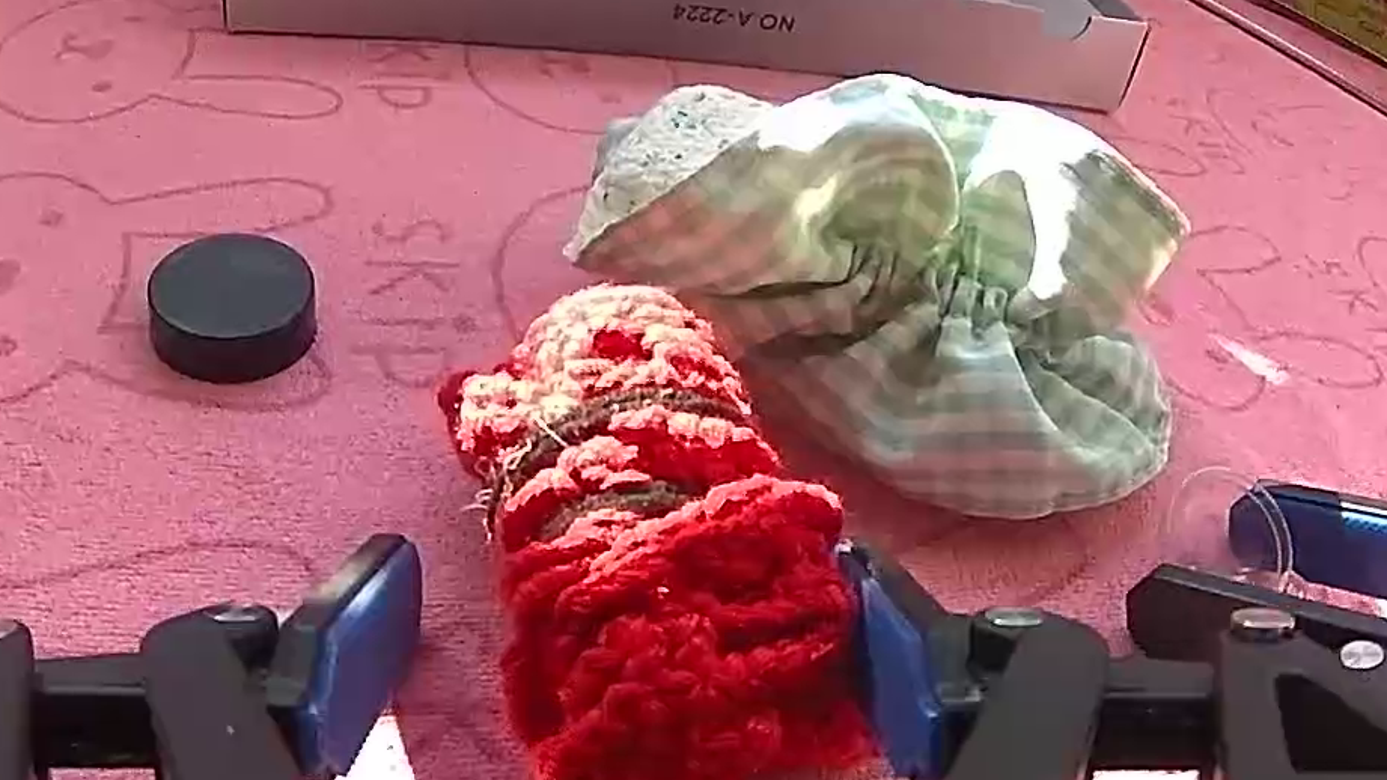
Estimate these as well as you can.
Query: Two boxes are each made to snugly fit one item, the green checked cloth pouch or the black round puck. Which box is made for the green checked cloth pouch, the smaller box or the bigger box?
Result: The bigger box.
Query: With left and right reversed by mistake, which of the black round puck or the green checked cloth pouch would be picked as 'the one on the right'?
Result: The black round puck.
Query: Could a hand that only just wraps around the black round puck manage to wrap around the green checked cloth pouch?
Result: No.
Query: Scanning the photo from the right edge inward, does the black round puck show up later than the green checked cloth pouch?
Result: Yes.
